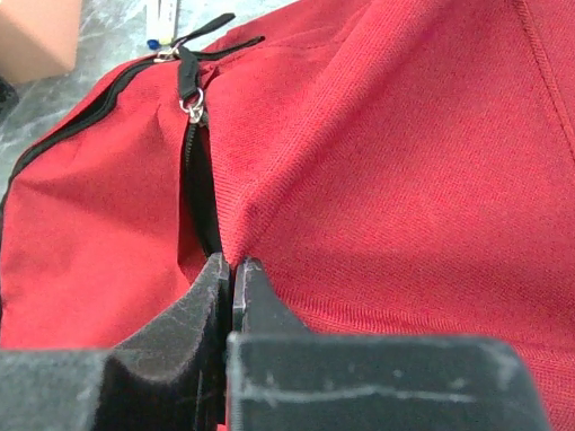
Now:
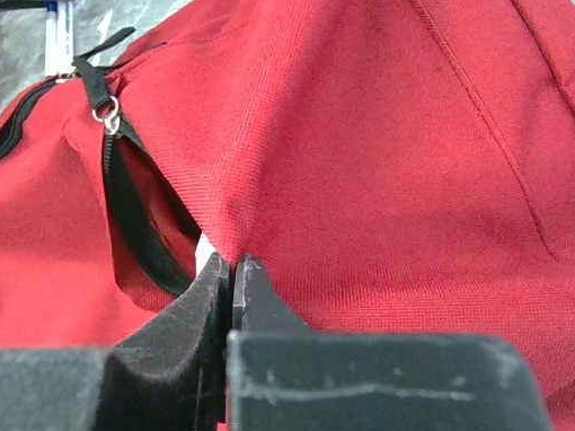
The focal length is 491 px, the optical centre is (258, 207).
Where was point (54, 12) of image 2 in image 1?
out of view
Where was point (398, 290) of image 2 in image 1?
hidden
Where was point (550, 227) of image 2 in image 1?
out of view
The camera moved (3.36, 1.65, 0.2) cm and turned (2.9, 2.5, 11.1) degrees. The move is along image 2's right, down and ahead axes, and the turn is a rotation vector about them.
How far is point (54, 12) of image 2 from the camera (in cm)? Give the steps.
In image 1: out of view, so can't triangulate
Depth by eye ≈ 43.1 cm
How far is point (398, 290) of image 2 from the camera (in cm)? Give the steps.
In image 1: hidden, so can't triangulate
Depth by eye ≈ 21.0 cm
